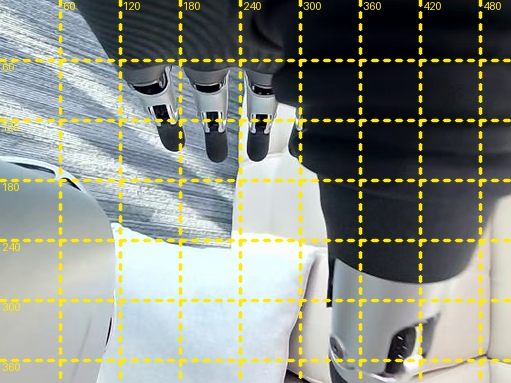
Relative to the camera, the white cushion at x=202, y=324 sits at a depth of 16.0 inches.
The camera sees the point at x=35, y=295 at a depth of 3.9 inches.
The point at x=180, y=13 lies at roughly 2.5 inches from the camera.
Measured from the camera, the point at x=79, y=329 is 4.7 inches away.
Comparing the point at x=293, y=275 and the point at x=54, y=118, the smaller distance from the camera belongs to the point at x=293, y=275.
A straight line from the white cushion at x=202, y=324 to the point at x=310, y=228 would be 9.4 inches long.
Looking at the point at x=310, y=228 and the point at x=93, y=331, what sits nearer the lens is the point at x=93, y=331.
